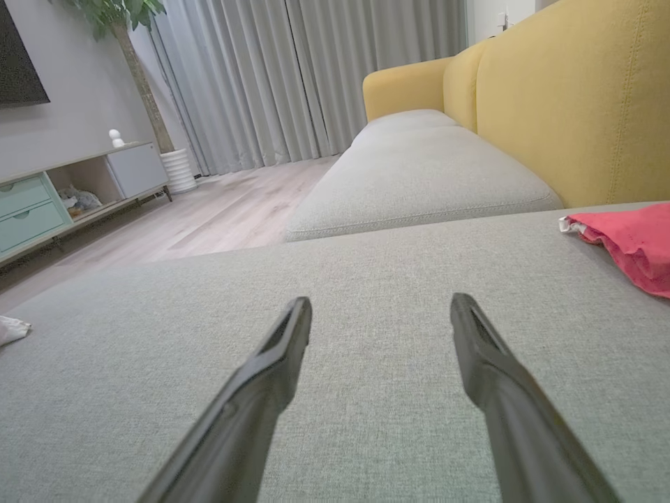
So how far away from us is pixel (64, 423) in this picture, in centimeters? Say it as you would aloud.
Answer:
twenty-six centimetres
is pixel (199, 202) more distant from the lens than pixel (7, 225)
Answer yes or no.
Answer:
yes
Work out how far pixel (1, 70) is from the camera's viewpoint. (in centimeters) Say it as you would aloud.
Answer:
two hundred twenty-one centimetres
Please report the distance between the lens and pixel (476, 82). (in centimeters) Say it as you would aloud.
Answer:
one hundred forty-eight centimetres
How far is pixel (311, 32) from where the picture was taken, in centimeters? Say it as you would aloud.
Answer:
three hundred forty centimetres
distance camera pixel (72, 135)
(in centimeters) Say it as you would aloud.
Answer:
two hundred seventy-four centimetres
